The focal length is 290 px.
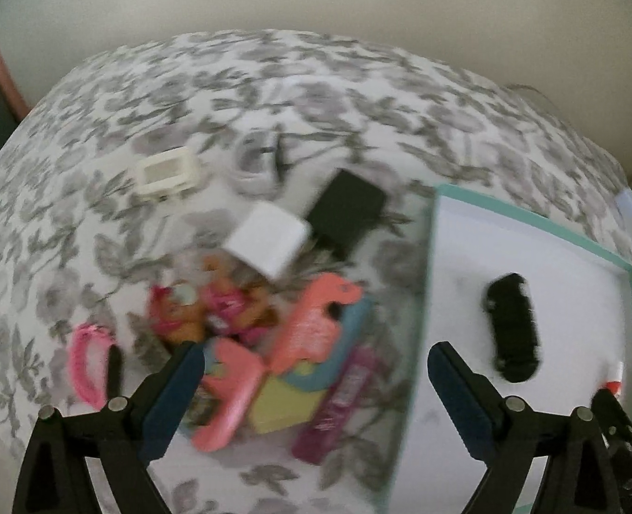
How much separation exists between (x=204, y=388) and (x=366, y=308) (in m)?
0.109

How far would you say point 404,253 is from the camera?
201mm

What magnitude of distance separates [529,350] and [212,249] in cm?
23.2

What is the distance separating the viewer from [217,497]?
13.0 centimetres

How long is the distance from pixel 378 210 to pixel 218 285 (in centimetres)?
11.2

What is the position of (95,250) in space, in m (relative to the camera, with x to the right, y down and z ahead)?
(-0.196, -0.007, 0.200)

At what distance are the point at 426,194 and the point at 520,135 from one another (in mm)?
197

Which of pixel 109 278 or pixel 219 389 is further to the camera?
pixel 109 278

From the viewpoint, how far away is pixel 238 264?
17.9cm

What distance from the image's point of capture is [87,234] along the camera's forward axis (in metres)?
0.207

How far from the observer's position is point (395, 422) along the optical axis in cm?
15.4

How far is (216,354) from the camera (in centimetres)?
15.4

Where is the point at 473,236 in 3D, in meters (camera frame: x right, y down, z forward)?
(0.125, -0.017, 0.203)

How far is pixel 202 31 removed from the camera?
1.256 feet

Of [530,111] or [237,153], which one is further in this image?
[530,111]

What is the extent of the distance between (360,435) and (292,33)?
1.673ft

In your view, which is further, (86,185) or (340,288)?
(86,185)

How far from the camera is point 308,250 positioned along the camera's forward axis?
7.93 inches

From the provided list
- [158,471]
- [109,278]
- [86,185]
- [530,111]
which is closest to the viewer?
[158,471]

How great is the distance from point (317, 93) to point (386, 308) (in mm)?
234

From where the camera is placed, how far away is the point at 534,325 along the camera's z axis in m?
0.145

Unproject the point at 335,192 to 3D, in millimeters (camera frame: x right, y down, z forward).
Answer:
(13, -43, 189)

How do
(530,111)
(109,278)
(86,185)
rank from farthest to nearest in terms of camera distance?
(530,111), (86,185), (109,278)
